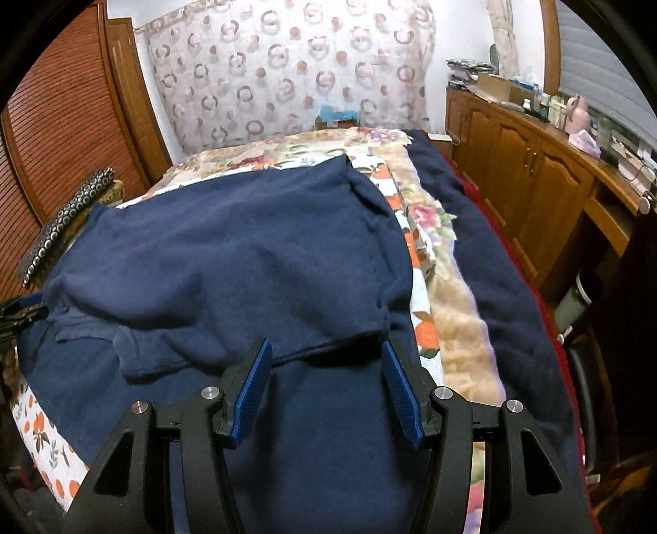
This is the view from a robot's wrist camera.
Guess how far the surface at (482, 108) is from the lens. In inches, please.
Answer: It's roughly 44.9 in from the lens.
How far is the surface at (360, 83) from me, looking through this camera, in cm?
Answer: I'd estimate 153.9 cm.
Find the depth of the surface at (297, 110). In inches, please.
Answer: About 68.0 in.
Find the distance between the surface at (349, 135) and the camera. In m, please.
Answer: I'd estimate 1.188 m.
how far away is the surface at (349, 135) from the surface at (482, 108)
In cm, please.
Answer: roughly 92.5 cm
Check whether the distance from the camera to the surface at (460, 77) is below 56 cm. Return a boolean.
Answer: false
